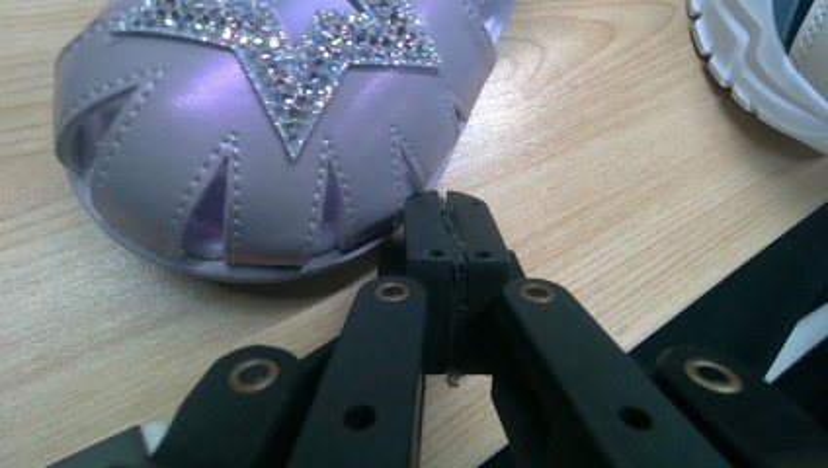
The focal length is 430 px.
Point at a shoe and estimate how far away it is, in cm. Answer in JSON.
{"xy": [260, 117], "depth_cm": 7.6}
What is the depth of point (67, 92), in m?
0.072
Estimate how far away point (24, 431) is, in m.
0.080
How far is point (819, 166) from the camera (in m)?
0.181
